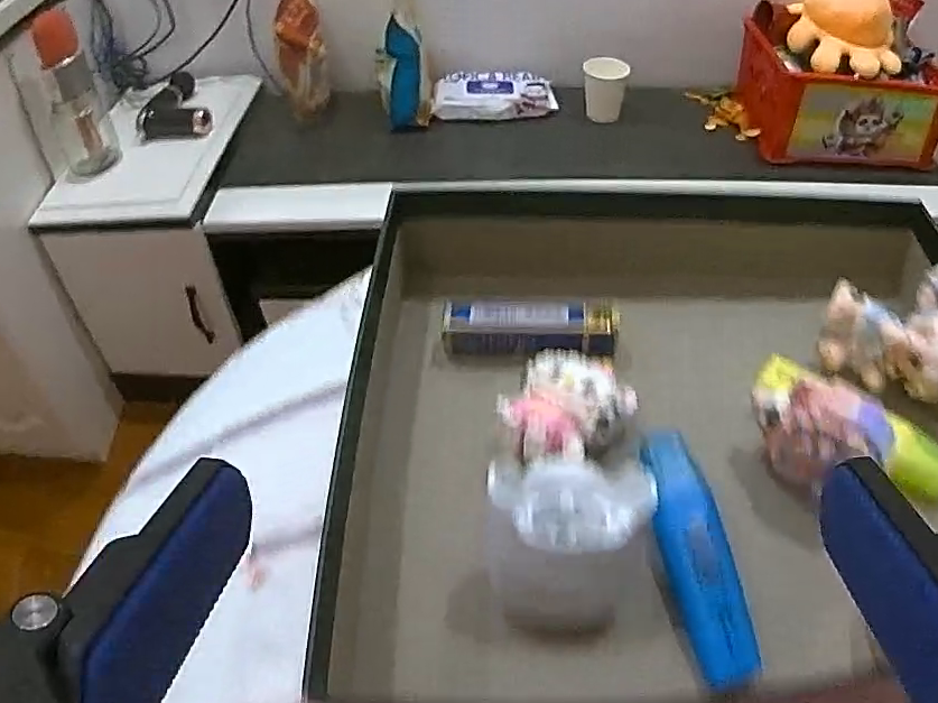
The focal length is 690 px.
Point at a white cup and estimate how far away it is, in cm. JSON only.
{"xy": [604, 75], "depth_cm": 104.6}
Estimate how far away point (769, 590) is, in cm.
23.4
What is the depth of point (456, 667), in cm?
21.3
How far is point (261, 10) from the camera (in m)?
1.055
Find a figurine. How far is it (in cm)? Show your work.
Position in the image: (574, 405)
Endpoints: (524, 372), (602, 450)
Size in the image = √((602 − 524)² + (450 − 372)²) = 110 px
Real size ≈ 4.4 cm
Depth = focal length × real size / size in the image = 690 × 4.4 / 110 = 27.6 cm
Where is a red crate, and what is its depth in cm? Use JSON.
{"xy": [810, 116], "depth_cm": 96.8}
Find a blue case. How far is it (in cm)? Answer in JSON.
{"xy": [692, 536], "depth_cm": 23.6}
